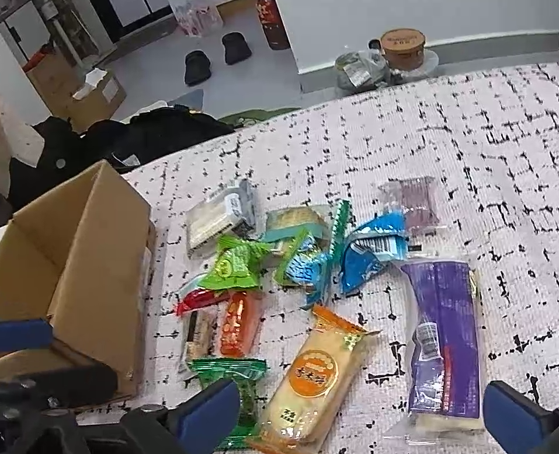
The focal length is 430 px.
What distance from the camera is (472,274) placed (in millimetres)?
272

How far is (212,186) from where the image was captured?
465 mm

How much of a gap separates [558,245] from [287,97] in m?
1.285

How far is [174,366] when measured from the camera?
327 mm

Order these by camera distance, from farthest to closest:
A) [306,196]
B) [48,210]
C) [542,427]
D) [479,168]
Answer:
[48,210] → [306,196] → [479,168] → [542,427]

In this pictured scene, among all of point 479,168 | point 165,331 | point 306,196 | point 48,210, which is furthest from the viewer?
point 48,210

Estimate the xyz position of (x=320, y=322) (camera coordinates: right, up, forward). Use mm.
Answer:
(25, -61, 271)

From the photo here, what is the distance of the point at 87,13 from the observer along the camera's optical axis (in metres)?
2.737

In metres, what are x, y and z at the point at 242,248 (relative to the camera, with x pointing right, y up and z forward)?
(-0.028, -0.016, 0.326)

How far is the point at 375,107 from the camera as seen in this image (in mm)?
429

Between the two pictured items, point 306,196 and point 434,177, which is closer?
point 434,177

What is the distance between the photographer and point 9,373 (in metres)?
0.270

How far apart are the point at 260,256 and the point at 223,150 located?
0.618 feet

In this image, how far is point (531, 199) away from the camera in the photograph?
0.292 metres

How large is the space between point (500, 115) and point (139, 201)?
0.353 m

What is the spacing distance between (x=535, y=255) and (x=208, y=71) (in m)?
1.770

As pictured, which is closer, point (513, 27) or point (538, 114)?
point (538, 114)

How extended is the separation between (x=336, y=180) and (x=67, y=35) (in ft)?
10.105

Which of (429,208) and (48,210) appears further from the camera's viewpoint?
(48,210)

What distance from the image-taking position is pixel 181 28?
2.347 meters

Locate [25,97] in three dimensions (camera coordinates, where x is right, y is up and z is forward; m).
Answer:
(-1.106, 0.573, 1.584)

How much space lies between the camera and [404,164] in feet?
1.196

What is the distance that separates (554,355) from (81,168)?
60.87 inches
